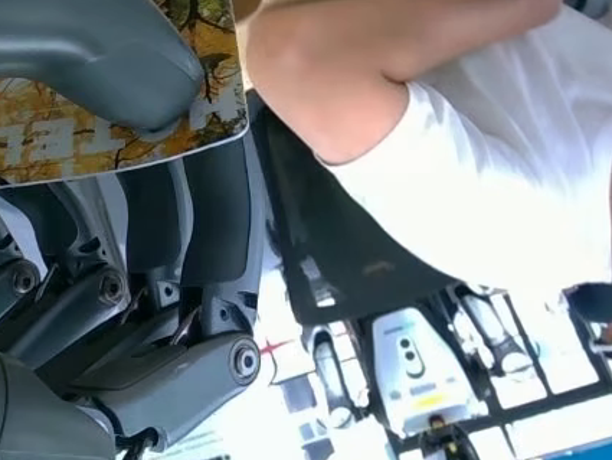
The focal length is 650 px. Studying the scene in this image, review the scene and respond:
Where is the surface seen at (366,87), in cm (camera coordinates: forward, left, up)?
(48.4, -4.2, 10.3)

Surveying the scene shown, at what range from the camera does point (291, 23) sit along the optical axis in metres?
0.47

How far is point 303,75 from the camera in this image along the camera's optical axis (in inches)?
18.32

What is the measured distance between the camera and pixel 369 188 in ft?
1.76

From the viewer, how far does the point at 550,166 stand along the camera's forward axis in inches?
23.25

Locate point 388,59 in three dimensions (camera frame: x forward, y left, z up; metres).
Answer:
(0.495, -0.058, 0.125)

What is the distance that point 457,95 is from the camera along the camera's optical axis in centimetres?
59.1

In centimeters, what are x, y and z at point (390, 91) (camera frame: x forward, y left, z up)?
(49.5, -6.0, 10.2)

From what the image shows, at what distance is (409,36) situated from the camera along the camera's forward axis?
20.21 inches

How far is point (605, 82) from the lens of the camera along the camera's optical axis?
64.0 centimetres

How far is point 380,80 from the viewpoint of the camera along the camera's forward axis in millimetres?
491

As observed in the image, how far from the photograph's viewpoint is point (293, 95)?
47.1 centimetres
